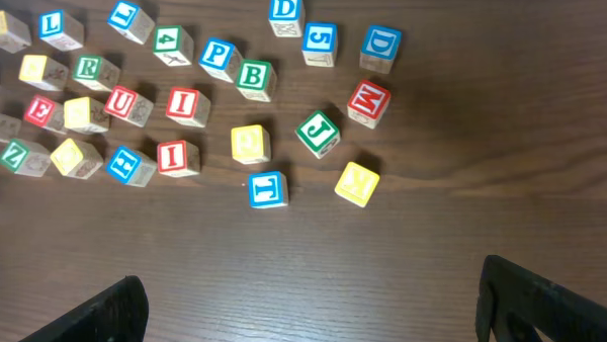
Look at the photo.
From where this photo was taken, how far away is point (x=188, y=225)?
33.8 cm
Would you say point (x=403, y=13) or point (x=522, y=227) is farther from the camera?
point (x=403, y=13)
distance camera point (x=189, y=337)
31.9 cm
